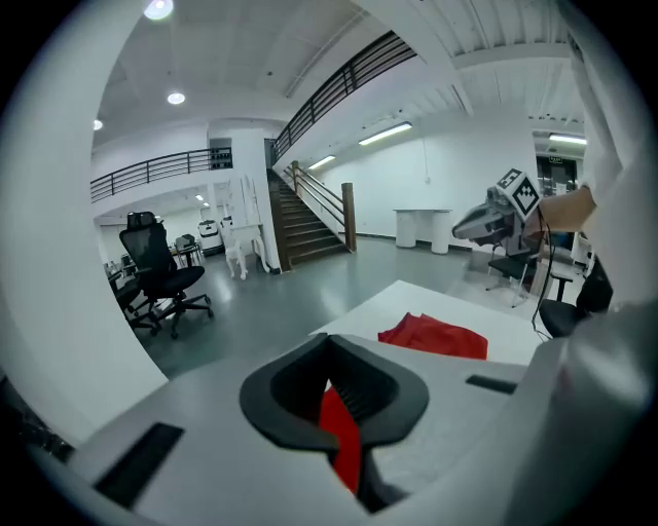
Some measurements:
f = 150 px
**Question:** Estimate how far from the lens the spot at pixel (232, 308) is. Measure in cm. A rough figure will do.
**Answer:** ~145cm

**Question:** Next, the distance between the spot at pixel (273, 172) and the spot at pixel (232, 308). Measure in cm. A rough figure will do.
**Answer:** ~535cm

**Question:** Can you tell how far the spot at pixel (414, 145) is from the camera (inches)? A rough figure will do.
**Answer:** ~97in

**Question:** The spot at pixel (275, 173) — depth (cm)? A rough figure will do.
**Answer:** ~503cm

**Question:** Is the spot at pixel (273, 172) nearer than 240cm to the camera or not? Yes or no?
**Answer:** No

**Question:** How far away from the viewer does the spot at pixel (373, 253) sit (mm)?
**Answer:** ~2798mm

